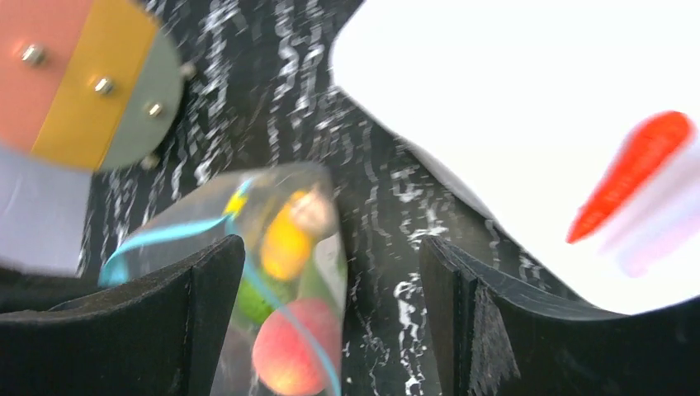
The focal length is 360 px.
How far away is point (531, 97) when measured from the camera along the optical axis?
1.266 feet

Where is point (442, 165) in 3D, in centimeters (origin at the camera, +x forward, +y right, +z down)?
(28.2, 7.2, -2.9)

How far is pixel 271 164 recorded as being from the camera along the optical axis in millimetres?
497

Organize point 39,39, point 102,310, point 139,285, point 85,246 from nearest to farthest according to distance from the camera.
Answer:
point 102,310 < point 139,285 < point 39,39 < point 85,246

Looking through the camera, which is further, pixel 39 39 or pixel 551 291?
pixel 39 39

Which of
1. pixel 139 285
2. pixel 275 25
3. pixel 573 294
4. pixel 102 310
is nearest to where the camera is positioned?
pixel 102 310

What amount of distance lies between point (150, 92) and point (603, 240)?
582 millimetres

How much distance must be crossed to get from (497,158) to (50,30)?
50.5 centimetres

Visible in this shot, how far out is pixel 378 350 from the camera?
0.407 meters

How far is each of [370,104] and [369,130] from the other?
15.6 cm

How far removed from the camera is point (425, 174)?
16.42 inches

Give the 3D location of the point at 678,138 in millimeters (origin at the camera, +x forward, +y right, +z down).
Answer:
(308, 285, -55)

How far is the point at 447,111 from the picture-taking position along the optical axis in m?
0.418

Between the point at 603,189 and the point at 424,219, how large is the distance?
175 mm

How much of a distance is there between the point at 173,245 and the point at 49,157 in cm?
34.7

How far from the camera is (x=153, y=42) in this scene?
1.585 feet

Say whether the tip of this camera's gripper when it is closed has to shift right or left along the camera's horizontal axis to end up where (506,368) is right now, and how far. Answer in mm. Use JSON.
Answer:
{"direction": "right", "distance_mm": 40}

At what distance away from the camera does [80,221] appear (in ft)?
2.054

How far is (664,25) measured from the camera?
0.352m

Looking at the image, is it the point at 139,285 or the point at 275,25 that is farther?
the point at 275,25

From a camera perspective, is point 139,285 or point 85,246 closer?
point 139,285

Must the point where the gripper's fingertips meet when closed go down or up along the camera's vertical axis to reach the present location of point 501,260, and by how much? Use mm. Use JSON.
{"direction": "down", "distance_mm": 44}

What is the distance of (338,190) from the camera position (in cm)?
45.5

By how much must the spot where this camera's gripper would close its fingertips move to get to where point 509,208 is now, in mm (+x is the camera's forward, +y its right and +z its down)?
(98, 119, -13)

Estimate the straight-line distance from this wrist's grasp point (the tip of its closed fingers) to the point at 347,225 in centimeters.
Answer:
29.4

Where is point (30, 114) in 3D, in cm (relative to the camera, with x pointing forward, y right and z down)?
(39.5, -35.7, -9.8)

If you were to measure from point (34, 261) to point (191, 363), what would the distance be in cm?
69.9
